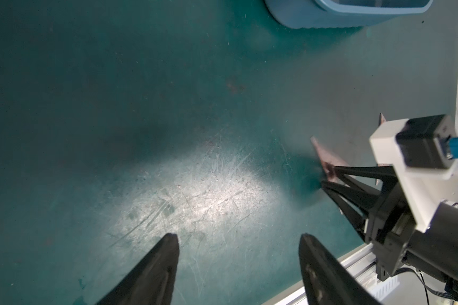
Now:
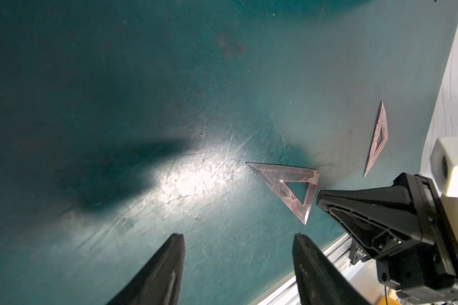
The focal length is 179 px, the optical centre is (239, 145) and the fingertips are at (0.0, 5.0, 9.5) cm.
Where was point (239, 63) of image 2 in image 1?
[242, 97]
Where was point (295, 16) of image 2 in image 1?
[283, 59]
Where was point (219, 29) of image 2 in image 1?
[227, 77]
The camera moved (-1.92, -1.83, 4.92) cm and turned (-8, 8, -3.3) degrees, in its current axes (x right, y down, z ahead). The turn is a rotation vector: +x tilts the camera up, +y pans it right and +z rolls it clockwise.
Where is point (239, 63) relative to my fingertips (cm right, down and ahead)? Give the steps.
In image 1: (242, 97)
Lens distortion: small
Corrected for the turn = (242, 97) rotated by (8, -8, 3.3) degrees = (220, 68)
Parallax in x = 220 - 239 = -19 px
Pixels from centre = 220 - 239 = -19 px
Depth = (focal length * move right - pixels from centre * move ahead) / parallax = (179 * (-1.92) - (-19) * 4.92) / (-19) = (-343.68 - (-93.48)) / (-19) = -250.2 / (-19) = 13.2 cm
Right of the camera: about 0.0 cm
Down from the camera: about -5.7 cm
Offset = (right, down, depth) - fingertips = (0.0, -5.7, 13.2) - (0.0, 5.0, 9.5) = (0.0, -10.7, 3.7) cm
Between the fingers? no
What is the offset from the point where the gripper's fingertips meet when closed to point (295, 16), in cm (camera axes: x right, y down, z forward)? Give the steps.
In image 1: (283, 59)
Lens distortion: small
Corrected for the turn = (283, 59) rotated by (8, -8, 3.3) degrees = (265, 31)
Parallax in x = 265 - 295 = -30 px
Pixels from centre = 265 - 239 = 26 px
Depth = (focal length * move right - pixels from centre * move ahead) / parallax = (179 * (-1.92) - 26 * 4.92) / (-30) = (-343.68 - 127.92) / (-30) = -471.6 / (-30) = 15.7 cm
Right of the camera: about 4.9 cm
Down from the camera: about -10.6 cm
Offset = (right, down, depth) - fingertips = (4.9, -10.6, 15.7) - (0.0, 5.0, 9.5) = (4.9, -15.6, 6.2) cm
Between the fingers? no
